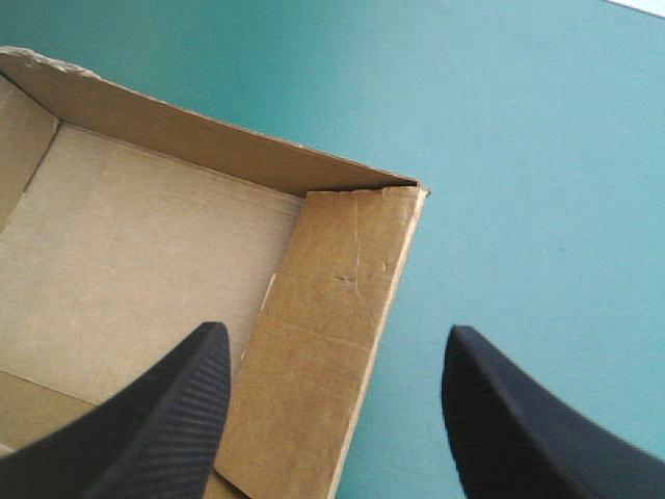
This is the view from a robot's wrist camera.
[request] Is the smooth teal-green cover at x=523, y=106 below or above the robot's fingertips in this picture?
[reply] In the picture, the smooth teal-green cover at x=523, y=106 is above the robot's fingertips.
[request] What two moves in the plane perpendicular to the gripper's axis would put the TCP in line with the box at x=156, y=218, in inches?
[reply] Move the gripper 5.1 in to the left and 2.2 in down.
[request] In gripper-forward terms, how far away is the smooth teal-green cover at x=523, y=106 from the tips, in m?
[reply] 0.300 m.
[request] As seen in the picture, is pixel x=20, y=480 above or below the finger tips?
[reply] In the picture, pixel x=20, y=480 is below the finger tips.
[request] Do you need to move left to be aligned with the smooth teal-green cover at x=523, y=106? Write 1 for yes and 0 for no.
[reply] 0
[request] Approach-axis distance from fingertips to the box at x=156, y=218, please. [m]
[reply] Approx. 0.251 m.
